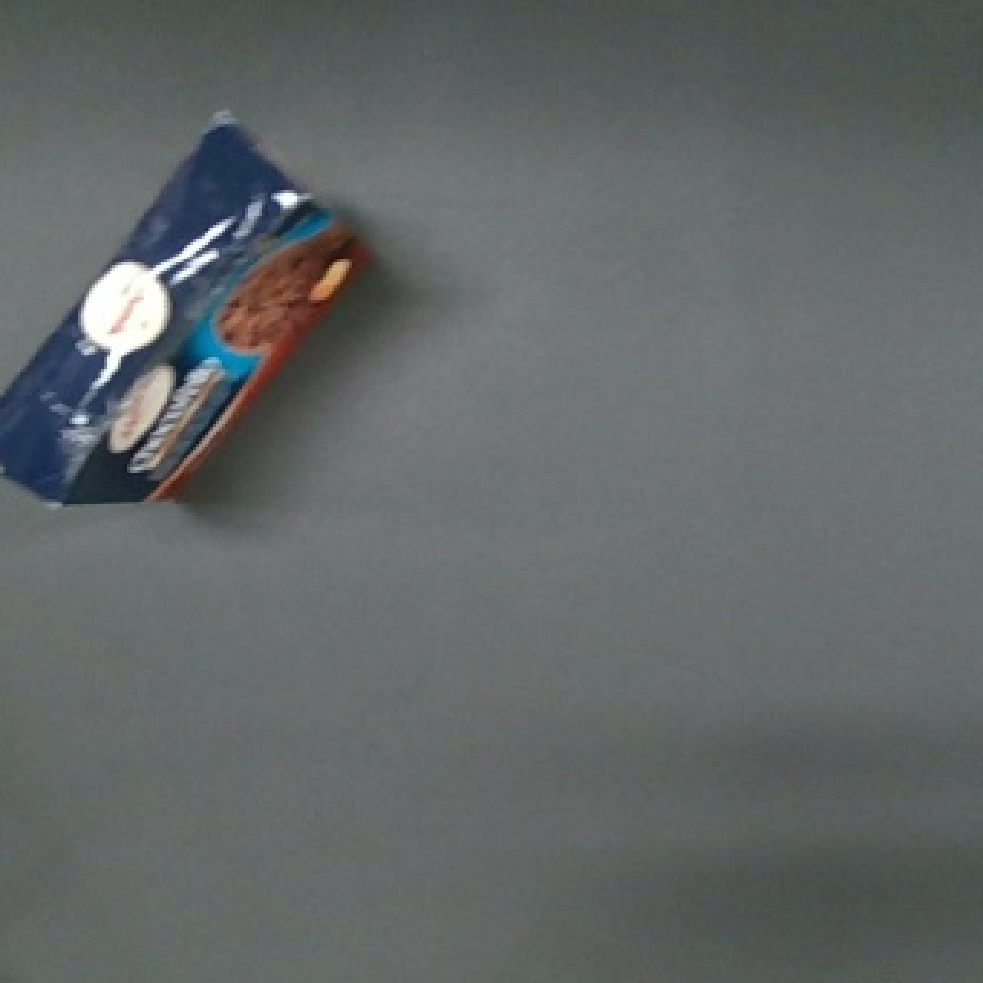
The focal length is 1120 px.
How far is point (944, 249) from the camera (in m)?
0.522
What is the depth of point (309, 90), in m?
0.510
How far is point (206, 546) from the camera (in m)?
0.544
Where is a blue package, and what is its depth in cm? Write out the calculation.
Position in the image: (232, 260)
Opposite edges: (46, 500), (294, 185)
Apparent span = sqrt((294 - 46)^2 + (500 - 185)^2) = 401 px
Physical span ≈ 15.4 cm
Depth = focal length * physical span / apparent span = 1120 * 15.4 / 401 = 43.0 cm
